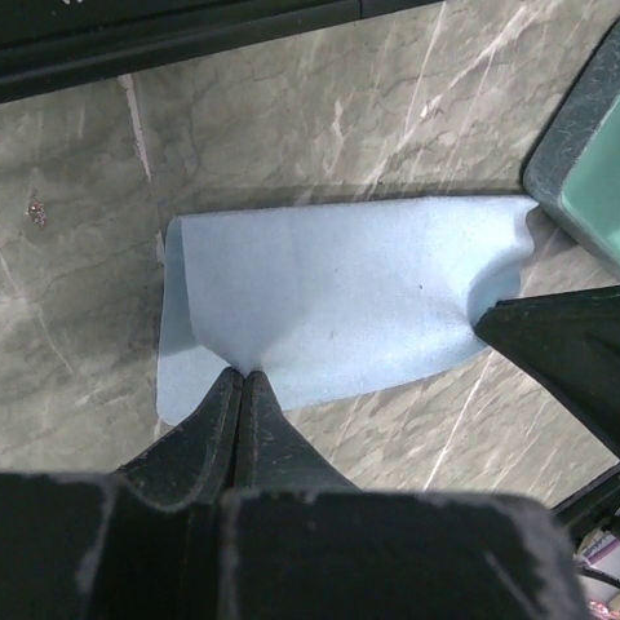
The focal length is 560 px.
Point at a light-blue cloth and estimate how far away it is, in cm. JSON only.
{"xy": [330, 296], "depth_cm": 16.2}
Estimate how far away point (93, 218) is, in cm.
12.7
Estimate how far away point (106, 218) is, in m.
0.129
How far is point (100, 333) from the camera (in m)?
0.143
